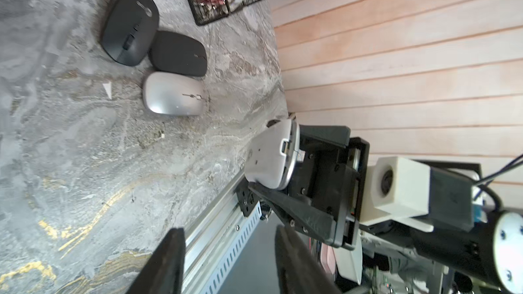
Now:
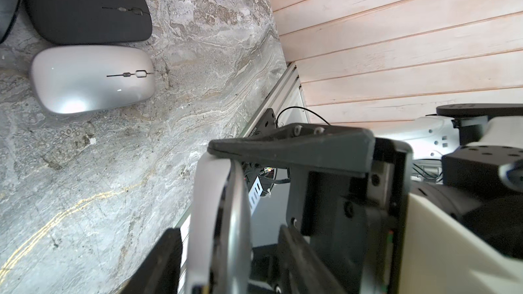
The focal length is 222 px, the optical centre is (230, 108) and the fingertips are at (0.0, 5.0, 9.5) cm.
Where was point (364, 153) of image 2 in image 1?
[346, 134]
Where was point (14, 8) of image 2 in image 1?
[148, 47]
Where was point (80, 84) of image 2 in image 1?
[166, 96]
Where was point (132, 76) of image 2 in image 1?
[194, 97]
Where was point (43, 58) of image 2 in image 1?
[153, 77]
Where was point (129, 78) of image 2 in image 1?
[191, 99]
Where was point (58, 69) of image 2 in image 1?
[159, 84]
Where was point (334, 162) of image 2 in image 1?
[331, 137]
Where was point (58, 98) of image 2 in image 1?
[154, 102]
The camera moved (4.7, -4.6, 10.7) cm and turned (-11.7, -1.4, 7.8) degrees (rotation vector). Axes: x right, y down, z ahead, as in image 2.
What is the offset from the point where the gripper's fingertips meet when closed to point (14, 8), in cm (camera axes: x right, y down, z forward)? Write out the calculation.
In image 1: (148, 47)
Lens distortion: small
Corrected for the turn = (148, 47) rotated by (11.7, 1.4, -7.8) degrees = (137, 8)
Disparity in x = 137 - 14 = 123 px
Pixels from centre = 137 - 230 = -93 px
Depth = (focal length · move right - pixels from centre · move ahead) / disparity = (222 · 4.7 - (-93) · 10.7) / 123 = (1043.4 - (-995.1)) / 123 = 2038.5 / 123 = 16.6 cm
Right of the camera ≈ -16.2 cm
Down from the camera ≈ -7.1 cm
Offset = (right, down, depth) - fingertips = (-16.2, -7.1, 16.6) - (0.0, 5.0, 9.5) = (-16.2, -12.1, 7.1) cm
Is that point where the fingertips would close? no
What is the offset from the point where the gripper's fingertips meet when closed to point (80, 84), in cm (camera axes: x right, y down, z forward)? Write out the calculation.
In image 1: (166, 96)
Lens distortion: small
Corrected for the turn = (166, 96) rotated by (11.7, 1.4, -7.8) degrees = (166, 59)
Disparity in x = 166 - 80 = 86 px
Pixels from centre = 166 - 230 = -64 px
Depth = (focal length · move right - pixels from centre · move ahead) / disparity = (222 · 4.7 - (-64) · 10.7) / 86 = (1043.4 - (-684.8)) / 86 = 1728.2 / 86 = 20.1 cm
Right of the camera ≈ -13.6 cm
Down from the camera ≈ -2.0 cm
Offset = (right, down, depth) - fingertips = (-13.6, -2.0, 20.1) - (0.0, 5.0, 9.5) = (-13.6, -7.0, 10.6) cm
Is that point where the fingertips would close? no
